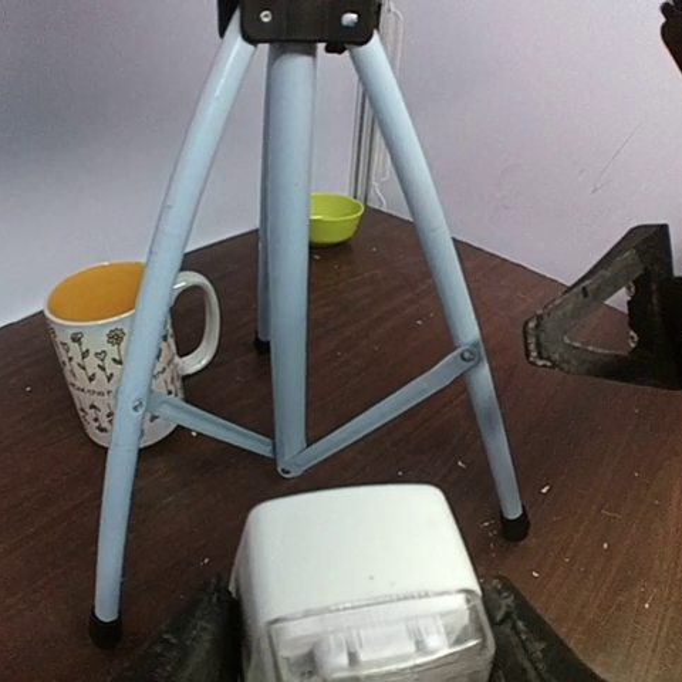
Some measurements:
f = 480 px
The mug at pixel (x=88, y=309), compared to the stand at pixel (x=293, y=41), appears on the left side in the image.
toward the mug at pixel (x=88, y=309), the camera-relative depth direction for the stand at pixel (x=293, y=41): farther
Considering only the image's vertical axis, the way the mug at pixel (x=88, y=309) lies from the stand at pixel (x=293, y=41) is down.
